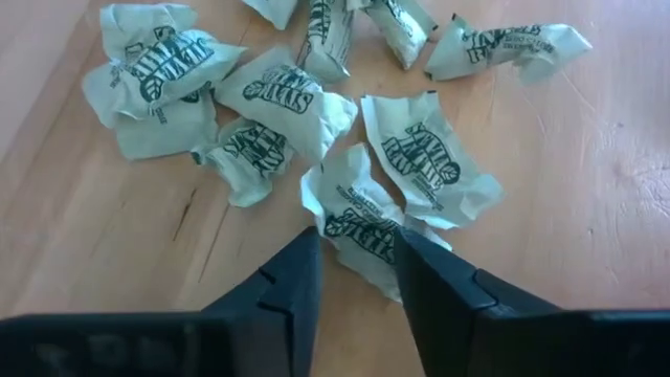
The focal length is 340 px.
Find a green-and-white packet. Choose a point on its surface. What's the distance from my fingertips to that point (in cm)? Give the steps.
Where the fingertips would meet: pixel (366, 245), depth ≈ 10.9 cm
Green-and-white packet: pixel (249, 155), depth ≈ 10.7 cm
Forward = object depth - fingertip depth = 10.7 - 10.9 = -0.2 cm
Right of the fingertips ≈ -3.7 cm
Down from the fingertips ≈ -2.9 cm
Straight-line distance = √(forward² + right² + down²) = √((-0.2)² + (-3.7)² + (-2.9)²) = 4.7 cm
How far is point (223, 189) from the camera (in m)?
0.114
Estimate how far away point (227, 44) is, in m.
0.129
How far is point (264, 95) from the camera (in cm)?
11.0
